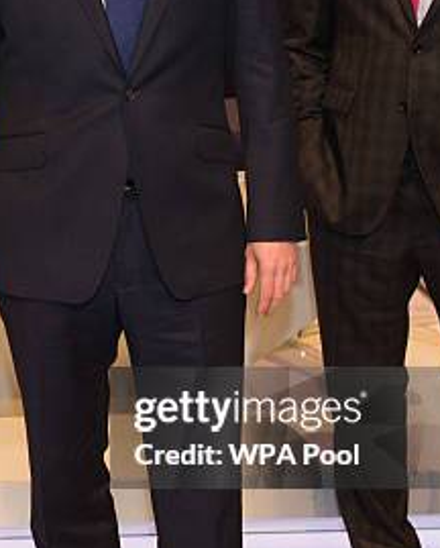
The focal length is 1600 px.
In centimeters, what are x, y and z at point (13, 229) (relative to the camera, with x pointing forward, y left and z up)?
(247, 32, 7)

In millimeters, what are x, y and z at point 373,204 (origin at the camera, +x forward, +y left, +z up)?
(3131, -299, 135)

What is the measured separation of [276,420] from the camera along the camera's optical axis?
4086 millimetres

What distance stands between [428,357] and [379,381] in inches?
50.3

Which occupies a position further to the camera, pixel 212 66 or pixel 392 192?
pixel 392 192

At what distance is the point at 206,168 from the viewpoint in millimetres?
2480

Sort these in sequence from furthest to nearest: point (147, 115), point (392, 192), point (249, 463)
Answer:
point (249, 463) > point (392, 192) > point (147, 115)

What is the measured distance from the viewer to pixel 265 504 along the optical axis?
3.78m

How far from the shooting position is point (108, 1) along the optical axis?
94.9 inches

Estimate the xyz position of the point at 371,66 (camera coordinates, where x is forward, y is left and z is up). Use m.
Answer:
(3.09, -0.29, 0.40)

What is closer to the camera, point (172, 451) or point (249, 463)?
point (172, 451)

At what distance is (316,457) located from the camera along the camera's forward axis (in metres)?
3.83

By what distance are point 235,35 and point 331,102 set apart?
69cm

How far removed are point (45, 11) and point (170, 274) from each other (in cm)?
44

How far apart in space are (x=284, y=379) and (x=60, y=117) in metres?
1.69

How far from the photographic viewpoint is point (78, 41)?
2381 millimetres

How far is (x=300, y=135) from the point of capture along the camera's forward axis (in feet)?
10.6

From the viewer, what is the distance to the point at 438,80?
10.0 ft

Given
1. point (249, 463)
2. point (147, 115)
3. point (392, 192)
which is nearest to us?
point (147, 115)

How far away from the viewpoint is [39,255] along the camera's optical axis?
8.05ft

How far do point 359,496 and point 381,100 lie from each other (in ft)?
2.80

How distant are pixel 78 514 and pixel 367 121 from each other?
100 centimetres

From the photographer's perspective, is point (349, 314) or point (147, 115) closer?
point (147, 115)
